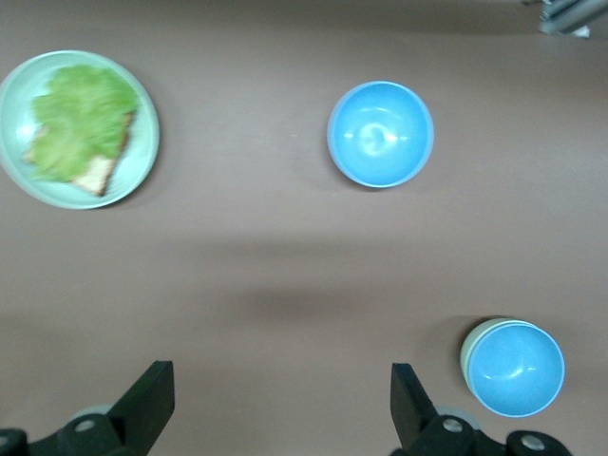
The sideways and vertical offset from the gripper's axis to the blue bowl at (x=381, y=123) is 11.3 cm right and 18.3 cm up.
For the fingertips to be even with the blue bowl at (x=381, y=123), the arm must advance 36.5 cm.
